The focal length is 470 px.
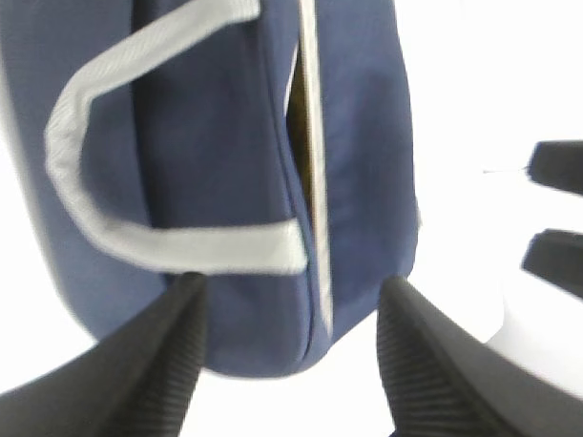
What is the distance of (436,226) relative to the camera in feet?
2.101

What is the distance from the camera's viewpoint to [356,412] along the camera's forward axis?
518 mm

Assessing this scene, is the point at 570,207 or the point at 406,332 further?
the point at 570,207

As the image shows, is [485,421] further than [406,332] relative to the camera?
No

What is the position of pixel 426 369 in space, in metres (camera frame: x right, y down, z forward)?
(0.025, 0.028, 0.088)

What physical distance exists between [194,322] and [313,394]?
404mm

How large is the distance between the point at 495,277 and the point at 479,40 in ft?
1.230

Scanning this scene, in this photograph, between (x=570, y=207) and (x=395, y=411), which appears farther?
(x=570, y=207)

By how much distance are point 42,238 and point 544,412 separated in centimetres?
31.4

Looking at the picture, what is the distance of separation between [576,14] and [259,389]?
670mm

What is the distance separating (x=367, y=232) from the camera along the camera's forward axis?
0.823ft

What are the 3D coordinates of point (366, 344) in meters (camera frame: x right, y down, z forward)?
(0.084, 0.141, 0.533)

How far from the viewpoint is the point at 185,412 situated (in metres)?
0.104

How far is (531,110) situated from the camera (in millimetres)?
749

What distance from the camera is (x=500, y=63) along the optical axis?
0.758 m

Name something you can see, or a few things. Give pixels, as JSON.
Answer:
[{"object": "bag", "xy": [214, 172]}]

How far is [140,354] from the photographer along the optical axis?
3.10 inches

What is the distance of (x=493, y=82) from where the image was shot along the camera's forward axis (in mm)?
769
